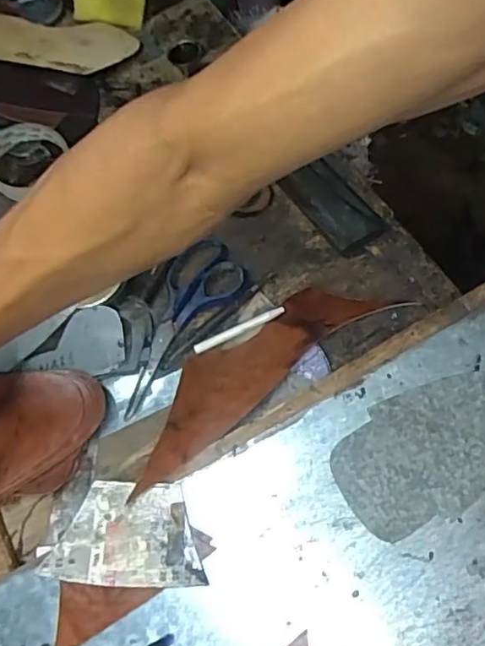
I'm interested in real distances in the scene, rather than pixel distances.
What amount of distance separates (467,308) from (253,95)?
0.952 feet

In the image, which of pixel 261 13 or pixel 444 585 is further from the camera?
pixel 261 13

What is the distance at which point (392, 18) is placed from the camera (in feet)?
0.667

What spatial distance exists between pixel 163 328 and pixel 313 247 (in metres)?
0.160

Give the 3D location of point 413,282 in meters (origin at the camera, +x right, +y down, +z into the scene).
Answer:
(0.161, -0.038, 0.518)

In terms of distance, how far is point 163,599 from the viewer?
1.405 ft

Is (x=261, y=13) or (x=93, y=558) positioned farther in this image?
(x=261, y=13)

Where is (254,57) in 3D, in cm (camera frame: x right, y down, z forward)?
(0.7, -11.8, 25.7)

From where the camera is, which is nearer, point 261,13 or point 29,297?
point 29,297

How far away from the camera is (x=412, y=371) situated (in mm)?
452

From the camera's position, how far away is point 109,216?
1.083 feet

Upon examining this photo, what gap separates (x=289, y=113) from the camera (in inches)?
9.88

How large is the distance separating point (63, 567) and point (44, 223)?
259 mm

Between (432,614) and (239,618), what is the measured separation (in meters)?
0.135

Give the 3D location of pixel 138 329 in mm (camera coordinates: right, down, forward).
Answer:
(-89, 6, 546)

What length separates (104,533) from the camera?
453 mm

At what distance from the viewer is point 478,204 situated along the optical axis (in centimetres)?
151.9

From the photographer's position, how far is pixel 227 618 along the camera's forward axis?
41.5cm

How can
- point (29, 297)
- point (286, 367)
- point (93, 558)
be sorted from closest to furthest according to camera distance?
1. point (29, 297)
2. point (93, 558)
3. point (286, 367)

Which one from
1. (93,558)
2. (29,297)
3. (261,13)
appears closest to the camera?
(29,297)

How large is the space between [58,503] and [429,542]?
0.299 meters

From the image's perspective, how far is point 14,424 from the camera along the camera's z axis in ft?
1.679

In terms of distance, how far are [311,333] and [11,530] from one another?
0.958 feet
